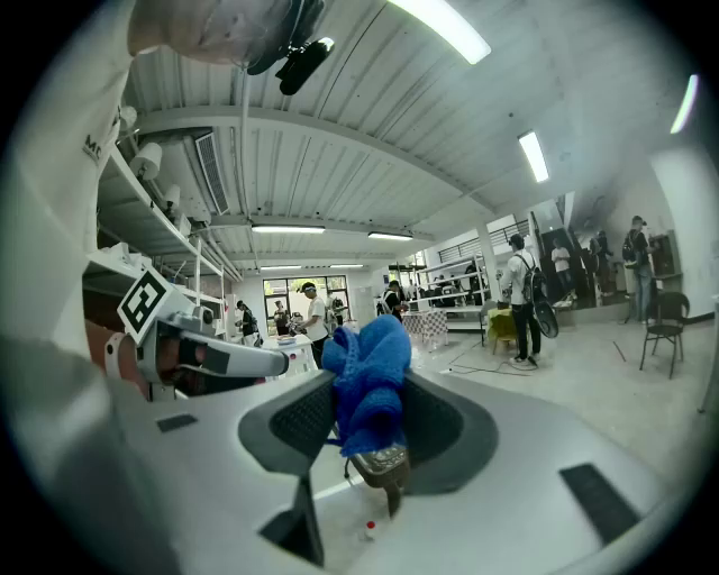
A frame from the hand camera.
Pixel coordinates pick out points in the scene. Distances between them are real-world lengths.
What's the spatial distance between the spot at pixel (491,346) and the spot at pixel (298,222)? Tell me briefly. About 13.7 ft apart.
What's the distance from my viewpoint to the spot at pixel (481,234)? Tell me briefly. It's about 11.8 ft away.
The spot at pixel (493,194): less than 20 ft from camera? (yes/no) yes
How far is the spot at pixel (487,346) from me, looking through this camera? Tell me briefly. It's about 8.4 ft away.
